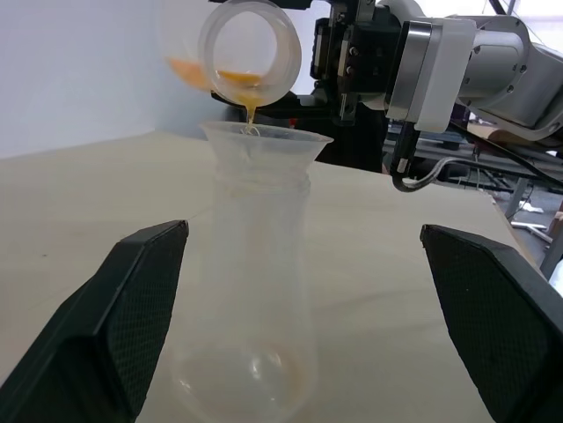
**Find the depth of the surface at <351, 42>. I need it in mm.**
176

**How far is the surface at <300, 383> from the surface at <531, 59> (mm)?**
236

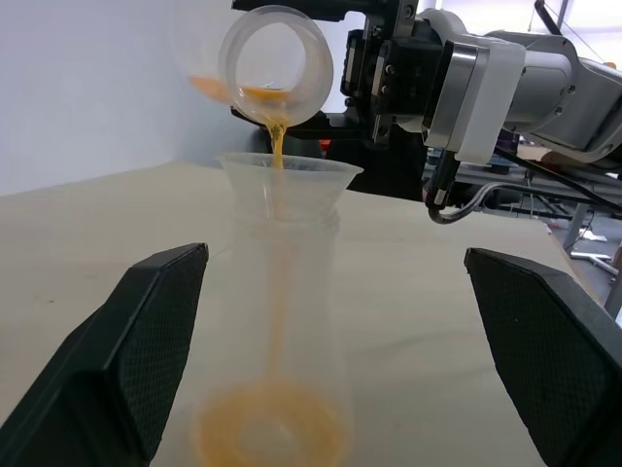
**Find the depth of the surface at <552, 71>. I need it in mm.**
194

**How far is the surface at <148, 446> from the surface at <561, 323> (mm)?**
75

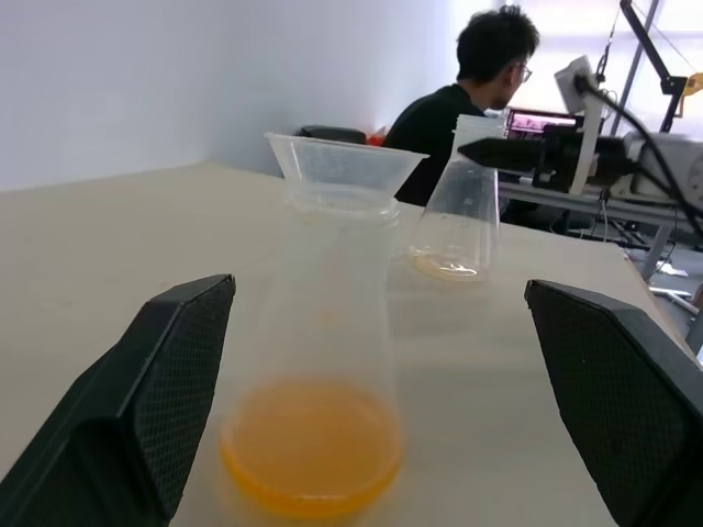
**Find the depth of the surface at <609, 379>. I need it in mm.**
69

**How far is the surface at <444, 283> from the surface at <393, 471> (mm)?**
272

